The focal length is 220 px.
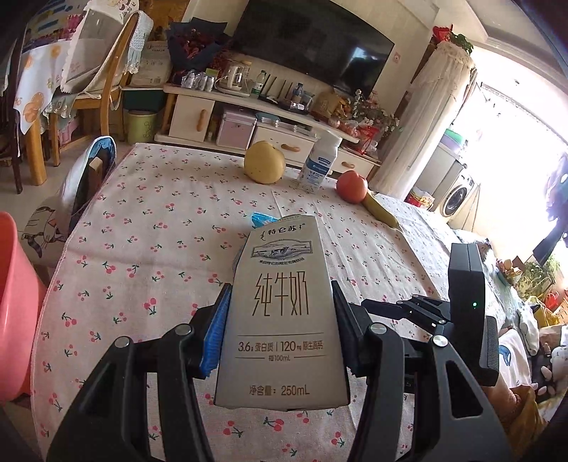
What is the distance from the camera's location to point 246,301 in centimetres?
10.4

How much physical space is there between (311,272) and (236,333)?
5.1cm

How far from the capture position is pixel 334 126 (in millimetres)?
1472

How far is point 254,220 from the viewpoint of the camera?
29.2cm

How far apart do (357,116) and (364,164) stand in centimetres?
42.2

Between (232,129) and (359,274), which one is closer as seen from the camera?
(359,274)

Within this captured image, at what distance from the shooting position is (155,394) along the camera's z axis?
113 millimetres

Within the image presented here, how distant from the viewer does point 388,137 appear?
5.715 feet

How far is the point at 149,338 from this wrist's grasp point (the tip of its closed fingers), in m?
0.13

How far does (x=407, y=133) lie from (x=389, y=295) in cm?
179.9

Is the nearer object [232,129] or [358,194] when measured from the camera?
[358,194]

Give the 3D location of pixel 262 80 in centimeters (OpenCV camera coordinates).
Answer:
(-12.8, -106.9, 126.9)

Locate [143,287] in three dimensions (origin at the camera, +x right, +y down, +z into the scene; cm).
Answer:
(-13.5, 5.4, 17.9)

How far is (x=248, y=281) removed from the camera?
0.11 meters

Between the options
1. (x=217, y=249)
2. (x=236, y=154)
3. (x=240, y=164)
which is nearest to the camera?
(x=217, y=249)

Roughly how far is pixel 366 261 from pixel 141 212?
0.35 meters

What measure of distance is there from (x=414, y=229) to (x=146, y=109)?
1552 millimetres

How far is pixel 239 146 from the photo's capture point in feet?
4.34

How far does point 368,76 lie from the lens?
4.531ft

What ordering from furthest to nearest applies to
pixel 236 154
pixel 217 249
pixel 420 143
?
pixel 420 143 > pixel 236 154 > pixel 217 249

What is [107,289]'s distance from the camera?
157 millimetres

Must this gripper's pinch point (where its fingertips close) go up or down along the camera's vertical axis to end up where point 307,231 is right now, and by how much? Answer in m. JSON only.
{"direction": "up", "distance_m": 0.035}

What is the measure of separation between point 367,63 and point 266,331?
6.589ft

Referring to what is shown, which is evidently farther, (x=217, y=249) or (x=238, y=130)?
(x=238, y=130)

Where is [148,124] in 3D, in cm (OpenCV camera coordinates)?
(-85.2, -69.4, 109.1)

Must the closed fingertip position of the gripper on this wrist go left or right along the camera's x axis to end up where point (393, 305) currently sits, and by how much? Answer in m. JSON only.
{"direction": "right", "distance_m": 0.131}

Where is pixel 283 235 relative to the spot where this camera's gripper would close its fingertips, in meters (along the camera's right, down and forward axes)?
(0.002, -0.032, 0.013)
